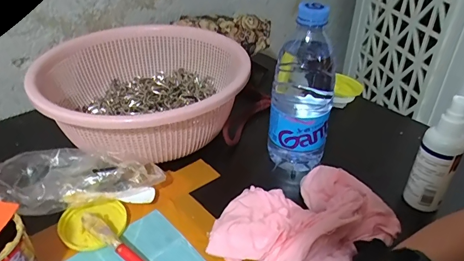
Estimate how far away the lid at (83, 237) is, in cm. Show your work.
Edge pixels: (58, 235), (127, 217)
Real span ≈ 7.5 cm
Apparent span = √((127 - 58)² + (235 - 217)²) = 71 px
Focal length ≈ 360 px
Depth = focal length × real span / apparent span = 360 × 7.5 / 71 = 38.0 cm
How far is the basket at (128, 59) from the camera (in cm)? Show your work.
Edge pixels: (28, 69), (232, 109)
Real span ≈ 29.1 cm
Apparent span = √((232 - 28)² + (109 - 69)²) = 208 px
Depth = focal length × real span / apparent span = 360 × 29.1 / 208 = 50.4 cm
